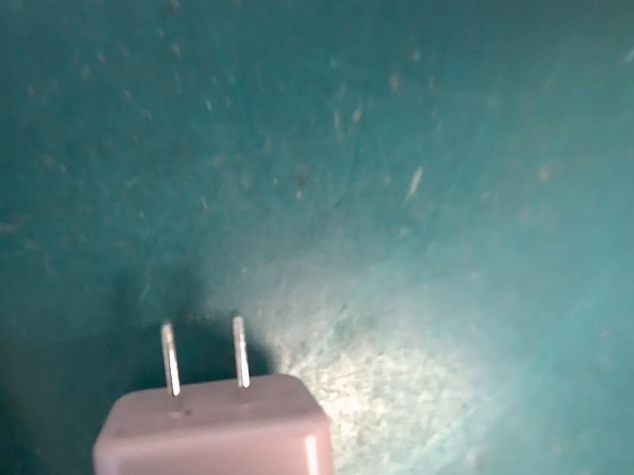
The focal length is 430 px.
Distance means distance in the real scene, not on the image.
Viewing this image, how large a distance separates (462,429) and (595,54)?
89 mm

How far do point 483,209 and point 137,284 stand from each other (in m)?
0.08

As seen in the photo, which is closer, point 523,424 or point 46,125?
point 46,125

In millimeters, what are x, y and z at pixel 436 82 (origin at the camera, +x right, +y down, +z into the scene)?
(25, -31, 107)

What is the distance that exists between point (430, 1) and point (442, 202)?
0.132 ft

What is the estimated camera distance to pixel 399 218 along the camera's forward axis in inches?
4.16

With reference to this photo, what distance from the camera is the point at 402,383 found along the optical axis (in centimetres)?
10.8

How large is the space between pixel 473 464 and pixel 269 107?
0.324ft

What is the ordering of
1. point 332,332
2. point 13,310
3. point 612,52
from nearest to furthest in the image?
point 13,310
point 332,332
point 612,52

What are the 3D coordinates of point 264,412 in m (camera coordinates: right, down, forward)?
(-0.009, 0.029, 0.071)

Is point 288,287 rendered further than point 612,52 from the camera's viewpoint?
No

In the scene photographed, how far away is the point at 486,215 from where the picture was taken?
11.3cm

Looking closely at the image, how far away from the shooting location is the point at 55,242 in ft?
0.26

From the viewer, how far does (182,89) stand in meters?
0.09

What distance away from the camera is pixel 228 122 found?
92 mm

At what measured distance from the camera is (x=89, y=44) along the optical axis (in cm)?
8.2

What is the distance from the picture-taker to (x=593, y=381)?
0.13 metres

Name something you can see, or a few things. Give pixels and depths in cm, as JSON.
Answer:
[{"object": "pink plug", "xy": [215, 470], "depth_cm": 6.5}]
